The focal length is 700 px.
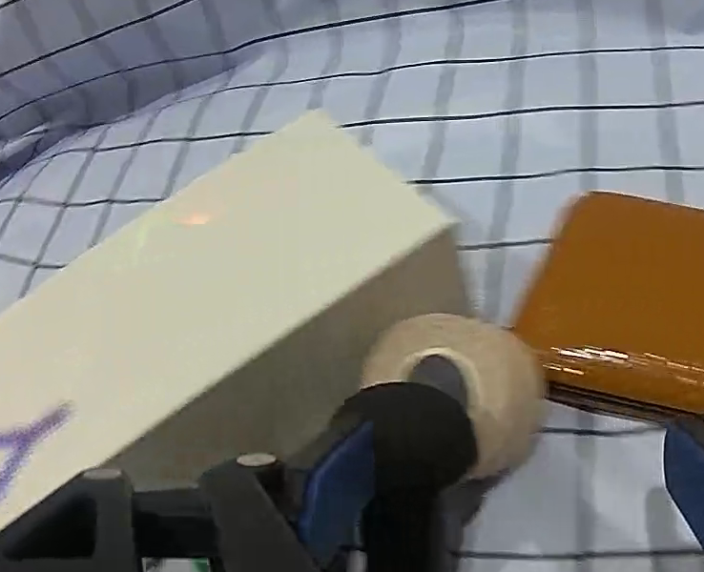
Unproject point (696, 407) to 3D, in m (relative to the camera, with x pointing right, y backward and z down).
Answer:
(0.095, -0.183, 0.035)

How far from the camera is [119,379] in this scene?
207 millimetres

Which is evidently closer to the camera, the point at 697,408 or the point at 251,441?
the point at 697,408

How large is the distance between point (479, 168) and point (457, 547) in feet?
0.536

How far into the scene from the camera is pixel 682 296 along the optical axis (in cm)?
20.3

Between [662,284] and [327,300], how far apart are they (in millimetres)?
103

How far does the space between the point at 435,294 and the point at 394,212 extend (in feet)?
0.093

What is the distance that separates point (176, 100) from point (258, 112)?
66 mm

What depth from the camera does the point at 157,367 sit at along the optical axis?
0.206 metres

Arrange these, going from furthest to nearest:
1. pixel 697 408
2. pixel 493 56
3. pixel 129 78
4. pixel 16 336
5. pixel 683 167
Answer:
pixel 129 78 → pixel 493 56 → pixel 683 167 → pixel 16 336 → pixel 697 408

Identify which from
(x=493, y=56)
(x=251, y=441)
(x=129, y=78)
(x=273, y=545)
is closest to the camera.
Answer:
(x=273, y=545)

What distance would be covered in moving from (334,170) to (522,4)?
6.05 inches

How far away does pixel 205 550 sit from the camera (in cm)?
9.2

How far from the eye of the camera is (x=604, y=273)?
0.718ft

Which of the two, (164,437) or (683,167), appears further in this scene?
(683,167)

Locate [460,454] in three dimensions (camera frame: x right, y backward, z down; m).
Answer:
(0.021, -0.144, 0.035)

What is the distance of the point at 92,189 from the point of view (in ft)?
1.230

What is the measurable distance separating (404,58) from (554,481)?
0.791 ft

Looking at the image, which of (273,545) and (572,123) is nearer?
(273,545)

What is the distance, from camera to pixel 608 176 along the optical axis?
27.3 cm

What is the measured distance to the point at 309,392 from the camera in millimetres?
208

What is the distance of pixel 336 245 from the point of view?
0.712 ft

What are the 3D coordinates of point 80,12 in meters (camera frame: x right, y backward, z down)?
(-0.154, -0.349, -0.141)
